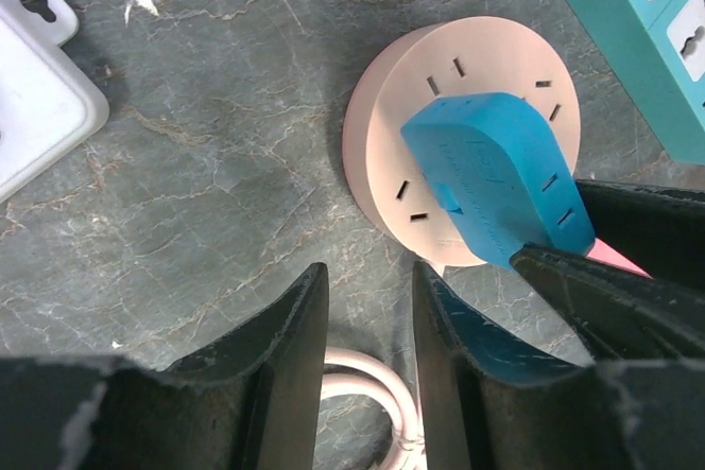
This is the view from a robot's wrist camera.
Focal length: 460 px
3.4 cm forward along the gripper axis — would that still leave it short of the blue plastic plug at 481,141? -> no
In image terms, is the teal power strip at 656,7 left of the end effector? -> no
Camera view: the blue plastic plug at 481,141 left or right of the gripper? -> right
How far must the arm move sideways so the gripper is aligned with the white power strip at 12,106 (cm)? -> 9.9 cm to the left
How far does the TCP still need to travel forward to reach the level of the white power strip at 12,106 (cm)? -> roughly 2.4 cm
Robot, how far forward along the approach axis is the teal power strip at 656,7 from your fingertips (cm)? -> roughly 11.3 cm
